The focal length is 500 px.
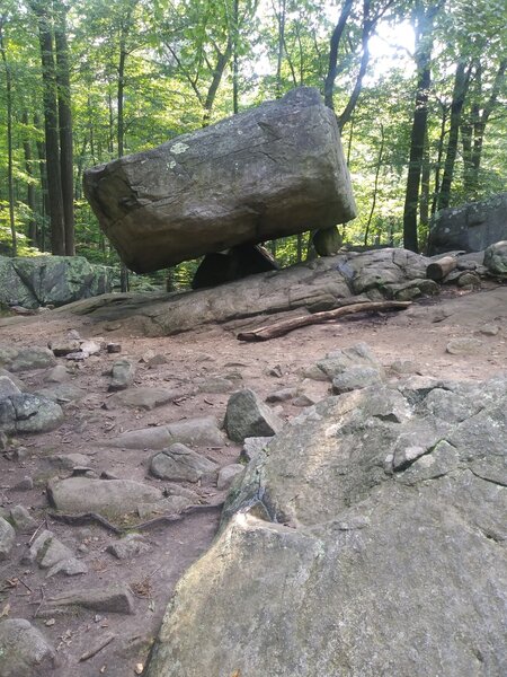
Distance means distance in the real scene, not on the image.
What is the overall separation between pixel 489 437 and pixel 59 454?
9.43ft

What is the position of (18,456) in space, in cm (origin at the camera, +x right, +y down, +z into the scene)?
(-166, 83, 357)

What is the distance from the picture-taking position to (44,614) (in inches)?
82.1

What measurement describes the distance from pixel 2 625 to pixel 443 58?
12.8 metres

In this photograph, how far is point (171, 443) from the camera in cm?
380

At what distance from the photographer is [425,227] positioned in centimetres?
1664

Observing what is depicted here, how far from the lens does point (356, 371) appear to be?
479 centimetres

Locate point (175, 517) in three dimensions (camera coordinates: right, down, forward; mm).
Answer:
(-433, 988, 2791)

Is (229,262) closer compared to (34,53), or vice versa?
(229,262)

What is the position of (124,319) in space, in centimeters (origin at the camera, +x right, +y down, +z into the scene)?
(-219, -32, 859)

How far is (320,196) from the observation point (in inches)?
331

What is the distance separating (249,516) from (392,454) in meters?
0.68

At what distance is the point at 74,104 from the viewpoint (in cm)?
1521

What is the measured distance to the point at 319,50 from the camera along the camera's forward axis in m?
15.9

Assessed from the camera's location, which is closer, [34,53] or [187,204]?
[187,204]

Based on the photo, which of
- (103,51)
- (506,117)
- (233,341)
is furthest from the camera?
(506,117)

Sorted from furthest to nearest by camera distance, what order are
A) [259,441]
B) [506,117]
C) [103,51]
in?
1. [506,117]
2. [103,51]
3. [259,441]

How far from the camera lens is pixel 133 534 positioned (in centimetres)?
266

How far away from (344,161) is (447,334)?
384cm

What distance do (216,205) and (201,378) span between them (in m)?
3.73

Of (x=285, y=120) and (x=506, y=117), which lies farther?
(x=506, y=117)

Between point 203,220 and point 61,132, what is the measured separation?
25.5ft

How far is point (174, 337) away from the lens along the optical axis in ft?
26.2
